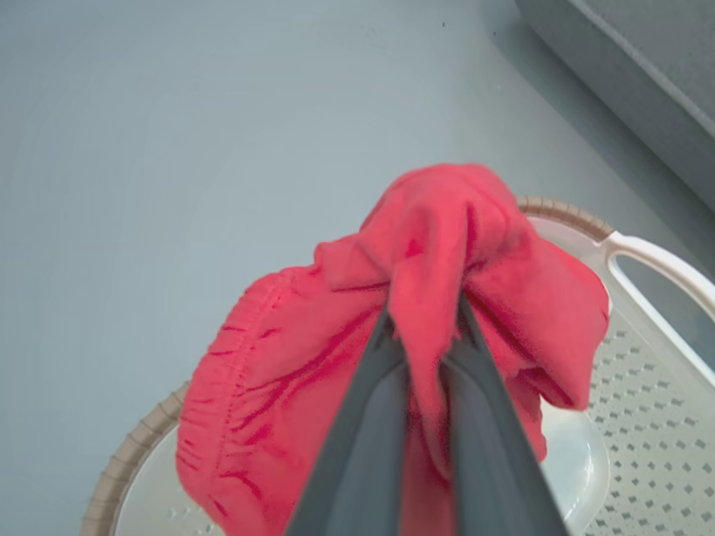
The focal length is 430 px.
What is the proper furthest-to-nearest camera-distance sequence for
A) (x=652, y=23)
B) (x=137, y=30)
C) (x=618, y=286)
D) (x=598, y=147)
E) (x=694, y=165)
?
(x=137, y=30)
(x=598, y=147)
(x=694, y=165)
(x=652, y=23)
(x=618, y=286)

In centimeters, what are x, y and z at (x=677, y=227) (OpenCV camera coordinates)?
(32.7, -4.2, 39.5)

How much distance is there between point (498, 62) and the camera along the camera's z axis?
0.474 metres

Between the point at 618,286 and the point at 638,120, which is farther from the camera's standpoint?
the point at 638,120

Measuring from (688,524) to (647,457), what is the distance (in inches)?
1.95

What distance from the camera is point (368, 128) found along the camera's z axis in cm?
44.2

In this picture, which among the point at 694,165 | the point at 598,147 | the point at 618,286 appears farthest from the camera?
the point at 598,147

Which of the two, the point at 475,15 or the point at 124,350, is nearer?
the point at 124,350

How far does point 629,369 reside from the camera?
0.865 feet

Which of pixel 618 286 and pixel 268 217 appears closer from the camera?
pixel 618 286

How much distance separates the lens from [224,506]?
0.118 meters

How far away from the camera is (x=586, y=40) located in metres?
0.378

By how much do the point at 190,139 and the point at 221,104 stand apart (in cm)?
5.0

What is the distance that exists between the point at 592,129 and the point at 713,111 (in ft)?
0.488

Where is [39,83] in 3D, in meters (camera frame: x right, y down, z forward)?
(-0.324, -0.190, 0.466)

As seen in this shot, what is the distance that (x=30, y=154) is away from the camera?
436 millimetres

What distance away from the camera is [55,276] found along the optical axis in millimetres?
392

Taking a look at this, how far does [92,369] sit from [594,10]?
1.705 ft

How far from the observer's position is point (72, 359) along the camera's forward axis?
367 mm

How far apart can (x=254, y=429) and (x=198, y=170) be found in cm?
36.0

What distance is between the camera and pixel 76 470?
339 mm

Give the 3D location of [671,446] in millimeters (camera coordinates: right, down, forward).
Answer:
(207, 119, 254)

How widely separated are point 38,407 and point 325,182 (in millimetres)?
294
